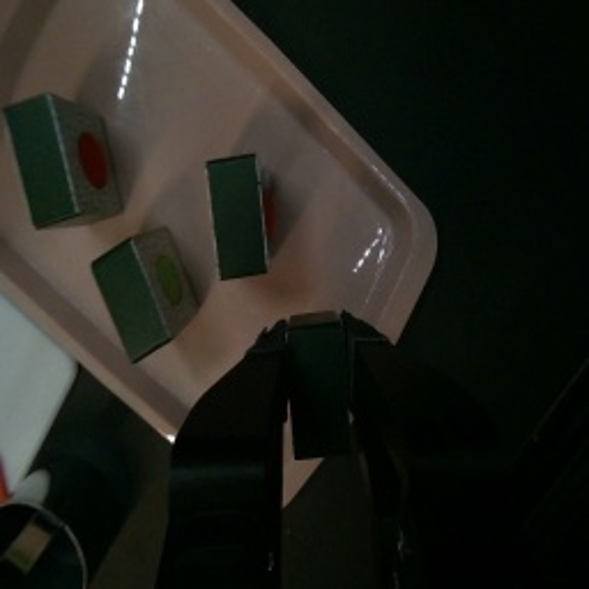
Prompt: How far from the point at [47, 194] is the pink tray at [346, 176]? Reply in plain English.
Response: Estimated: 130 millimetres.

